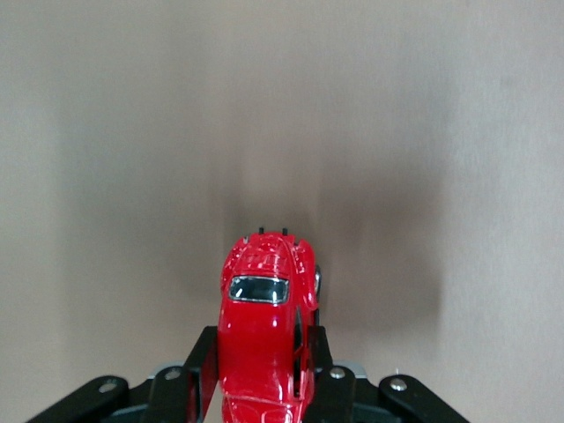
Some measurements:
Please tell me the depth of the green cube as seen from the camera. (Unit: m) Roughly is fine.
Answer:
I can't spot any green cube.
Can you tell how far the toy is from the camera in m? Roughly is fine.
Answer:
roughly 0.14 m
